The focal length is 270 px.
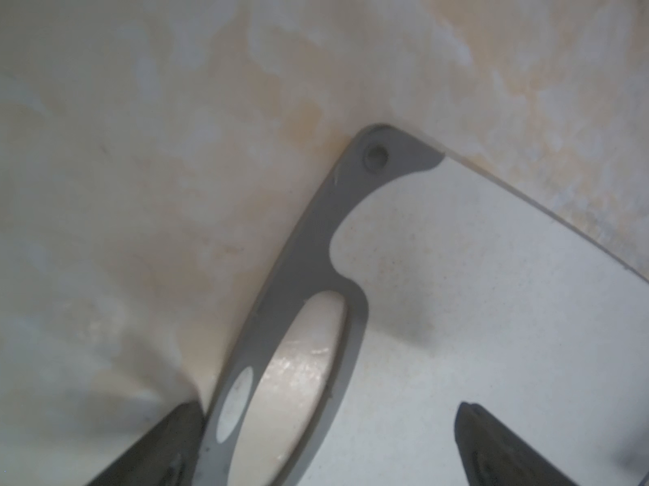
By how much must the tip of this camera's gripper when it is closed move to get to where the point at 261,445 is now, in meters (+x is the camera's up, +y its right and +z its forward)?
(-0.016, -0.021, 0.003)

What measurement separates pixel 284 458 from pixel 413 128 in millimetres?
120

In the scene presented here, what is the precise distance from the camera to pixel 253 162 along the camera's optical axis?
0.246 ft

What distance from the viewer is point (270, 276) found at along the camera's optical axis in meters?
0.084

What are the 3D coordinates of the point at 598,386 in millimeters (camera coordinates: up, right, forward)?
(-79, 162, 161)

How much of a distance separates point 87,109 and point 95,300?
0.044 meters

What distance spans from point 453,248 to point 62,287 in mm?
120

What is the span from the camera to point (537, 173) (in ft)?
0.354

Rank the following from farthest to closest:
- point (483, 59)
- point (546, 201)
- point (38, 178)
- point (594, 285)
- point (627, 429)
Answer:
point (627, 429) > point (594, 285) > point (546, 201) > point (483, 59) > point (38, 178)

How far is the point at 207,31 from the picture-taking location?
0.065m

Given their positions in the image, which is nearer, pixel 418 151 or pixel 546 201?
pixel 418 151

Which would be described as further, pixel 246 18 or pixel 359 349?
pixel 359 349

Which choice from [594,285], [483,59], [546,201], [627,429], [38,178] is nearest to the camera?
[38,178]

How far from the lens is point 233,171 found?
7.4cm

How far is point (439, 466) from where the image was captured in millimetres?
131

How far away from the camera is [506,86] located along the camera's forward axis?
95 millimetres

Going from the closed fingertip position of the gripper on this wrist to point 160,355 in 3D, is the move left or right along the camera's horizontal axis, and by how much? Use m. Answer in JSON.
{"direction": "left", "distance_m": 0.047}

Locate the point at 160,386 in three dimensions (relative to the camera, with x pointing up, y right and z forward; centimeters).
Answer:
(-4.2, -5.0, 8.1)

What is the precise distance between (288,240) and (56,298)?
6.1 centimetres

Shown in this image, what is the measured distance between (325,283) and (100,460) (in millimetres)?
87

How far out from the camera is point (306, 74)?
7.4 centimetres

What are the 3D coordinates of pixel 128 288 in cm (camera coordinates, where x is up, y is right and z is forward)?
(-1.2, -5.3, 7.2)

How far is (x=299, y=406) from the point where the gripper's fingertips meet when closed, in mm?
9

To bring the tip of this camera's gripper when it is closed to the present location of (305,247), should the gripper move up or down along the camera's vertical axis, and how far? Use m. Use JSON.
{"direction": "up", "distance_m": 0.052}

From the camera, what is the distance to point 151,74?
0.064m

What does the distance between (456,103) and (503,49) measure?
2.2cm

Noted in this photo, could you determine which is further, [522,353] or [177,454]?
[522,353]
